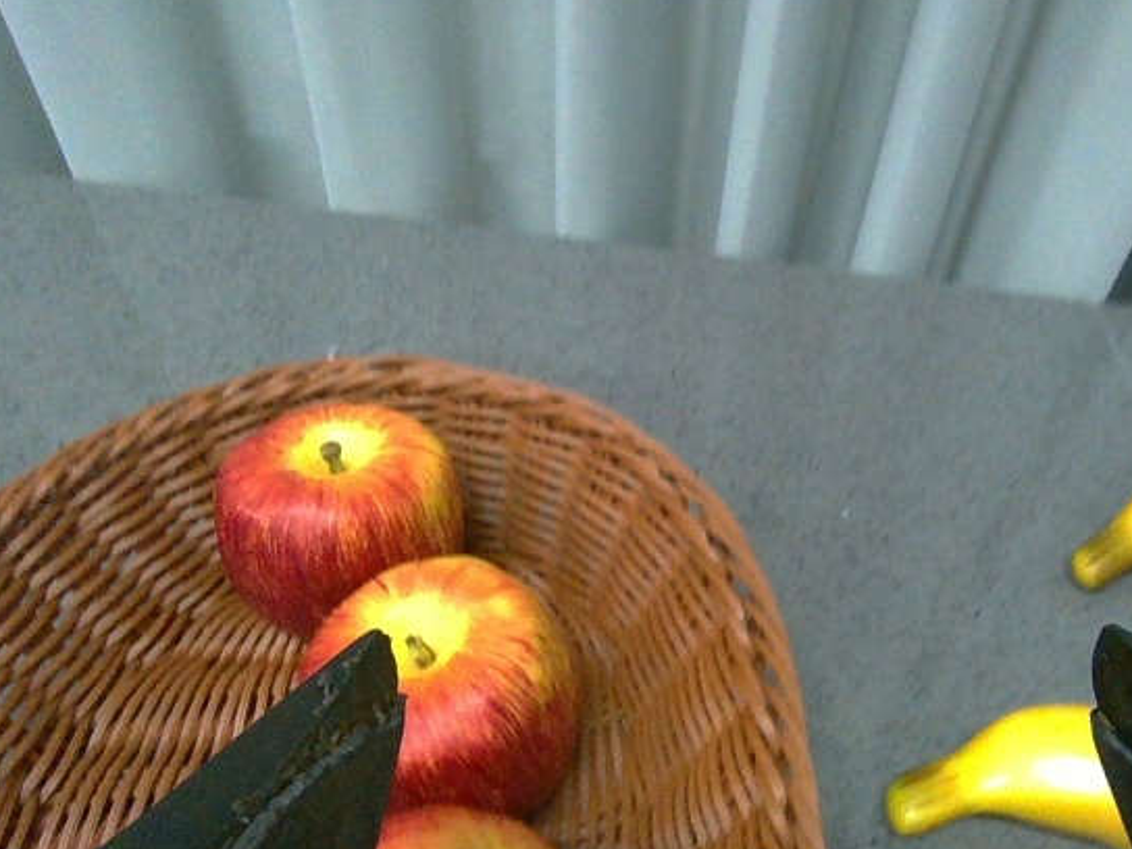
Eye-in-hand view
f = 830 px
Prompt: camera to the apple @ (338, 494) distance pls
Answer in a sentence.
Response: The estimated depth of the apple @ (338, 494) from the camera is 9in.

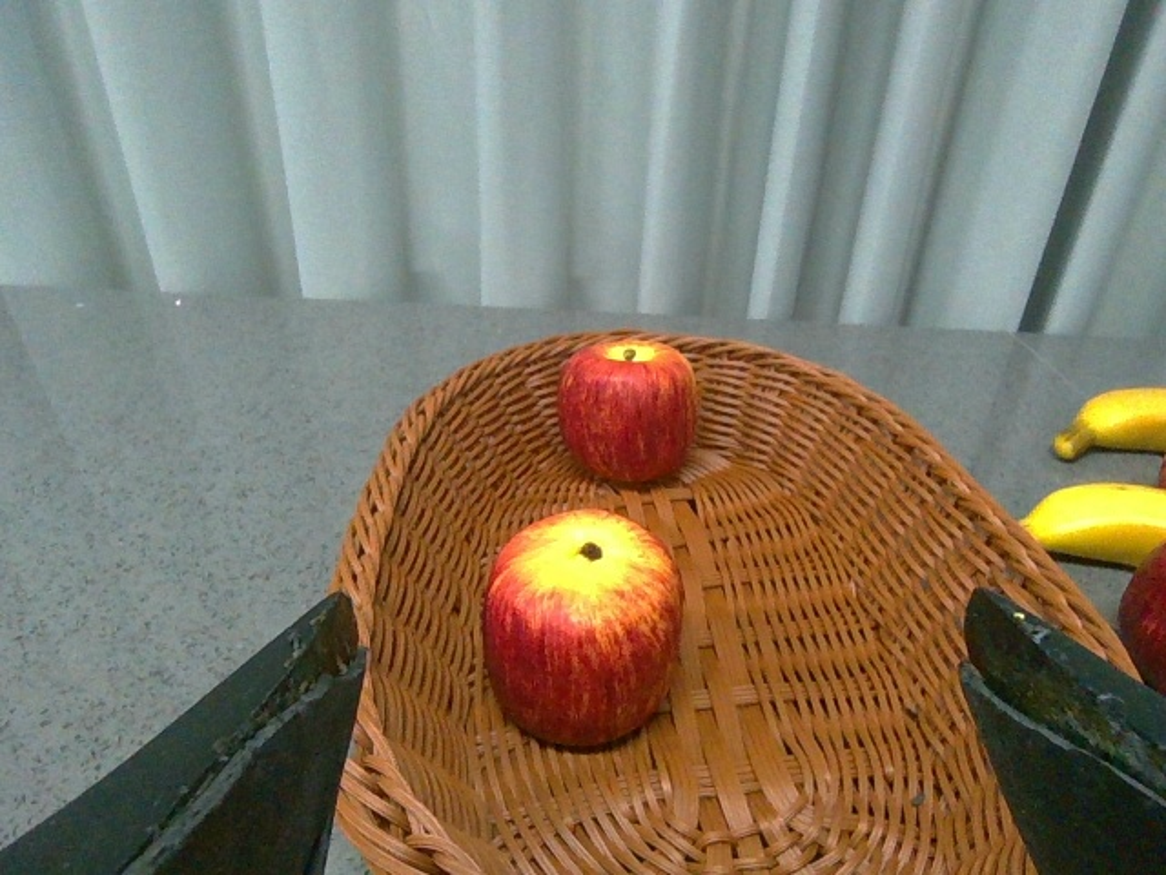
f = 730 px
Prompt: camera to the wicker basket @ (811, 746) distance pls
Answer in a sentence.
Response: The estimated depth of the wicker basket @ (811, 746) from the camera is 10in.

